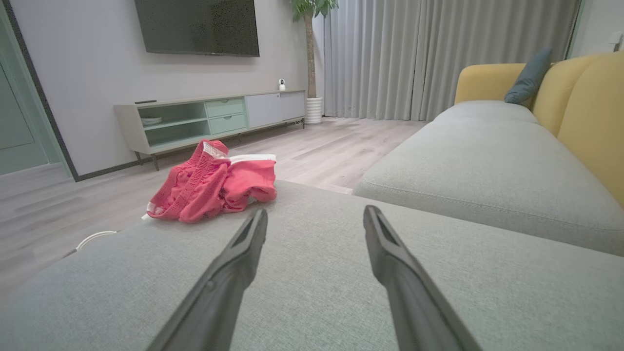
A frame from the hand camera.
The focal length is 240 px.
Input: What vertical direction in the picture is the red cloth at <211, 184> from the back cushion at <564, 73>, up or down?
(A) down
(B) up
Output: A
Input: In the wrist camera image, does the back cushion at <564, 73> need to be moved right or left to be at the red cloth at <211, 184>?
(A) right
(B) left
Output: B
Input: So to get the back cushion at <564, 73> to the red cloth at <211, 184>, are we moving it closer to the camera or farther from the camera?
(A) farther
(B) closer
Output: B
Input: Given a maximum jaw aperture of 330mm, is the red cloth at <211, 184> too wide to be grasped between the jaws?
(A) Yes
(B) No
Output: B
